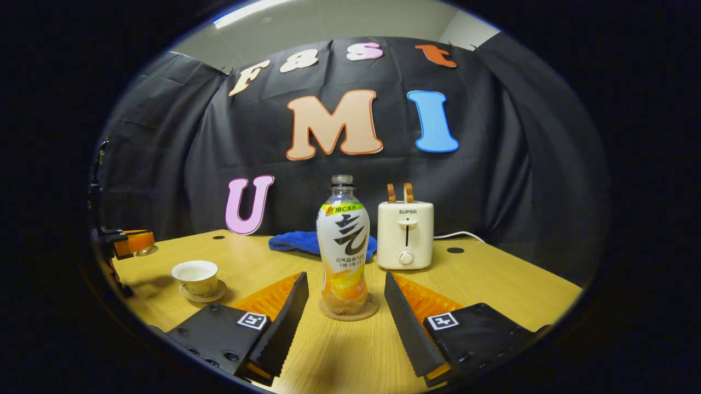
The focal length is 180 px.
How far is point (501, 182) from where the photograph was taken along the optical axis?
1.706ft

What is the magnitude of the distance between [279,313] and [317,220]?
5.61 inches

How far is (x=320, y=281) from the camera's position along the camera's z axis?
339mm

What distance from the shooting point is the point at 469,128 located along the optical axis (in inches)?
21.35

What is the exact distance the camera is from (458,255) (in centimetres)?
42.9

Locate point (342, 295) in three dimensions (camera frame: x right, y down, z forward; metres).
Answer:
(-0.010, 0.140, 0.202)

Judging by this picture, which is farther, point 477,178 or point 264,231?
point 264,231

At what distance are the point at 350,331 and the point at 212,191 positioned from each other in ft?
3.39

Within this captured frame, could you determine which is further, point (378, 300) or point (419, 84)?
point (419, 84)

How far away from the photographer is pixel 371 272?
38.8cm

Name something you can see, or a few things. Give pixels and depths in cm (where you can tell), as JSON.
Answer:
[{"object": "clear plastic water bottle", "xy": [343, 246]}, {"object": "round cork coaster", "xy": [371, 306], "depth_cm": 23.8}, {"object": "pale wooden table", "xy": [493, 285]}, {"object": "white teacup", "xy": [196, 276]}]

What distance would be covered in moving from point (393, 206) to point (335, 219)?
226 mm

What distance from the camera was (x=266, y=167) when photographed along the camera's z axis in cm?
75.1

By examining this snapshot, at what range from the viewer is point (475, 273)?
30.0 cm

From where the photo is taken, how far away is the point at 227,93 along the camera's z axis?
76.8cm

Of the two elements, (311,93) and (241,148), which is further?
(241,148)

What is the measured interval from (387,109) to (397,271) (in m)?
0.65

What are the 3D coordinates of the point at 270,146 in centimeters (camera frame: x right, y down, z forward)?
(-37.6, -29.4, 73.2)
